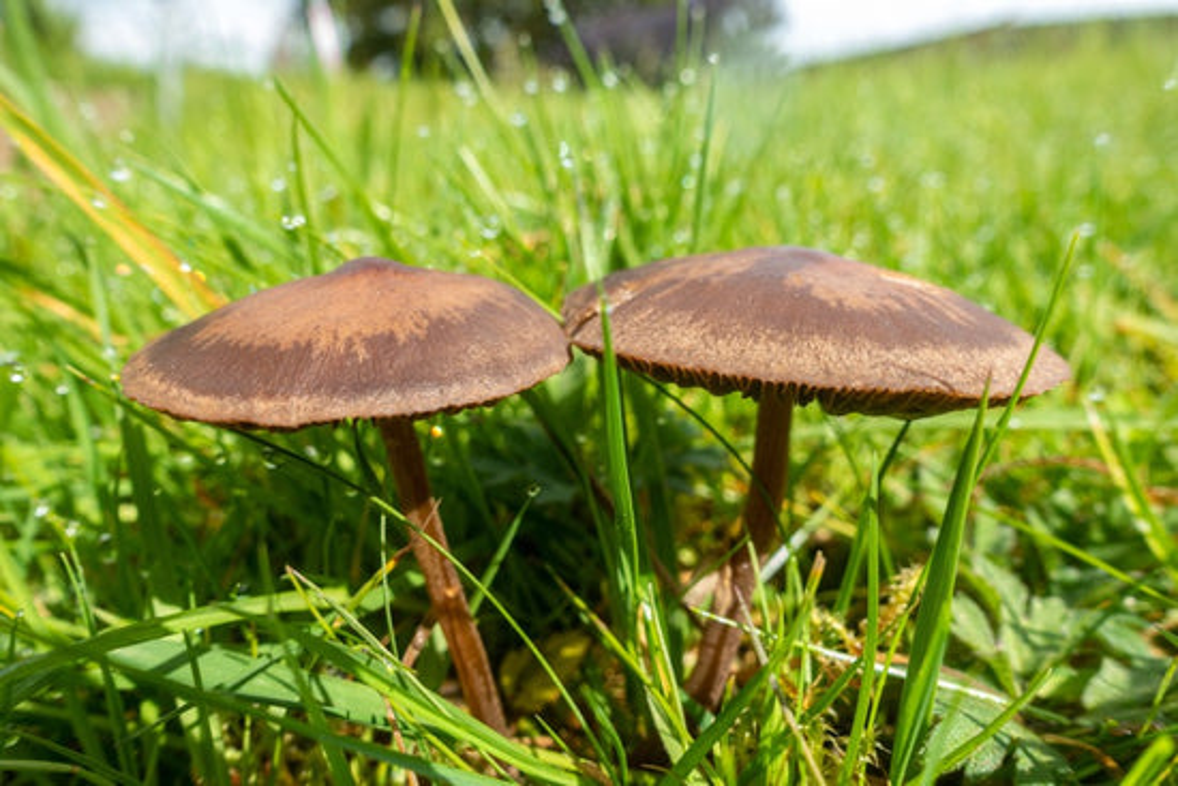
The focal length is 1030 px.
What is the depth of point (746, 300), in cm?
8.0
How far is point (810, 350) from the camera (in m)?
0.07
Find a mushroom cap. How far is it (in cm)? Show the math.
Position in the image: (808, 333)
Endpoints: (568, 303), (1069, 371)
Span in the image = √((1069 - 568)² + (371 - 303)²) = 506 px
True span ≈ 3.8 cm
Distance from the camera = focal length · true span / span in the image = 1030 · 3.8 / 506 = 7.7 cm
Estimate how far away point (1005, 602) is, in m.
0.10
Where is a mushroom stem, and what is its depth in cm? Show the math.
Position in the image: (442, 572)
Endpoints: (390, 418), (502, 733)
Span in the image = √((502 - 390)² + (733 - 418)²) = 334 px
True span ≈ 2.9 cm
Distance from the camera = focal length · true span / span in the image = 1030 · 2.9 / 334 = 8.9 cm
